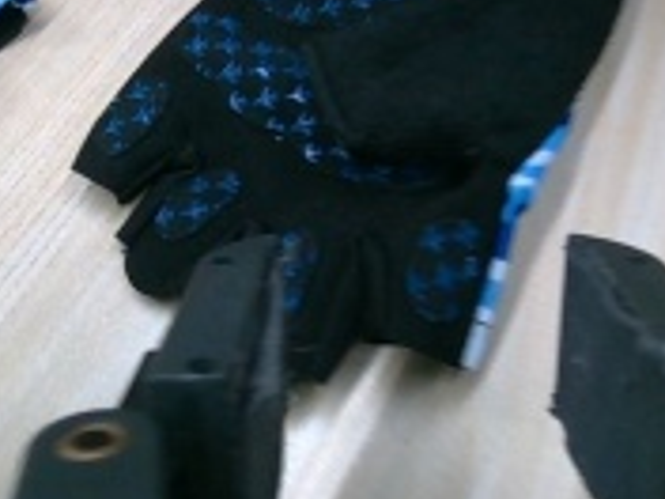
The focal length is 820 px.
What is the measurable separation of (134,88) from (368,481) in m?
0.09

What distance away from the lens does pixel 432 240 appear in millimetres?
140

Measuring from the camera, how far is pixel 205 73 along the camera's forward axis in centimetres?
16.5

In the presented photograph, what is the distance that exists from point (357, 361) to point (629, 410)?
67 millimetres

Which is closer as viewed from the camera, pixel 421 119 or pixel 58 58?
pixel 421 119

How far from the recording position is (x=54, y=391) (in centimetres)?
14.7

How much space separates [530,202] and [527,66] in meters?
0.03

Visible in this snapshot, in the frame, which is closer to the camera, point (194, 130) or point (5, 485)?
point (5, 485)

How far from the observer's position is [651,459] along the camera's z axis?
77mm

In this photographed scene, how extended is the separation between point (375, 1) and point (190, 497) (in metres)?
0.12

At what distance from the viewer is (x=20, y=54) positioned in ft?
0.62

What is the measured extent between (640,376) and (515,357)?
63mm

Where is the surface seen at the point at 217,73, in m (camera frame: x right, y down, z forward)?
(-0.023, -0.035, 0.165)

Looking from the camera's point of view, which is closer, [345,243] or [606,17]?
[345,243]

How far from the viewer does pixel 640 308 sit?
0.08 m

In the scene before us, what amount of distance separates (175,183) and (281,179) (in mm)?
21

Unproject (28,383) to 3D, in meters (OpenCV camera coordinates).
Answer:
(-0.054, 0.024, 0.148)

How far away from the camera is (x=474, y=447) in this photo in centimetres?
13.5

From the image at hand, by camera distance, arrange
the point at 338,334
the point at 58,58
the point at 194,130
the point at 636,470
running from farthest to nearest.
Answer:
the point at 58,58
the point at 194,130
the point at 338,334
the point at 636,470

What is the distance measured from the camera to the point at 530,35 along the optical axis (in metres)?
0.16

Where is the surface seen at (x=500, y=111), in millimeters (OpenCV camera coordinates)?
(31, -25, 151)

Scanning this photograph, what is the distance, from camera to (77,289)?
0.16 meters

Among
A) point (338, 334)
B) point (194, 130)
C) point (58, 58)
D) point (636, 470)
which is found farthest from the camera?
point (58, 58)
